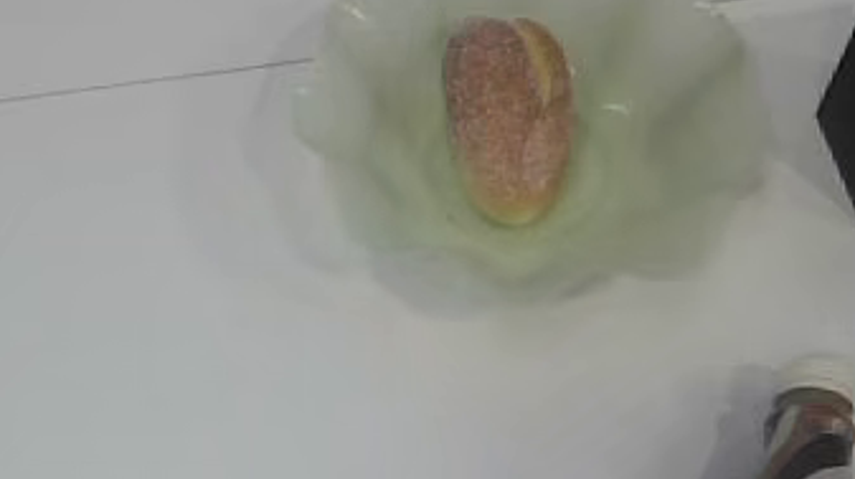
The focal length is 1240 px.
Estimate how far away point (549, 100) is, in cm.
58.2
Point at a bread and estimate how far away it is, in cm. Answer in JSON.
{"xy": [508, 95], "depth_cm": 57.7}
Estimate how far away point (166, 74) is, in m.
0.670
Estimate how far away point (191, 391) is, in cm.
58.6
